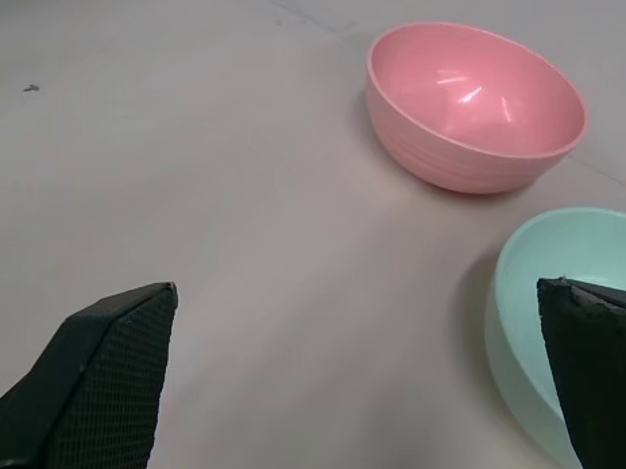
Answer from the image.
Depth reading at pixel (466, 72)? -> 35.0 cm, roughly.
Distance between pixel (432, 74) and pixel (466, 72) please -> About 2.3 cm apart.
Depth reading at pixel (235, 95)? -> Estimated at 34.8 cm.
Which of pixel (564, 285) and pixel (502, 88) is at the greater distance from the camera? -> Probably pixel (502, 88).
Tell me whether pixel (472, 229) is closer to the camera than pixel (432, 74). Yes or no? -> yes
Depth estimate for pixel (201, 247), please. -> 26.2 cm or so.
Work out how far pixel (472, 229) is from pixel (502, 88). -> Just about 11.2 cm.
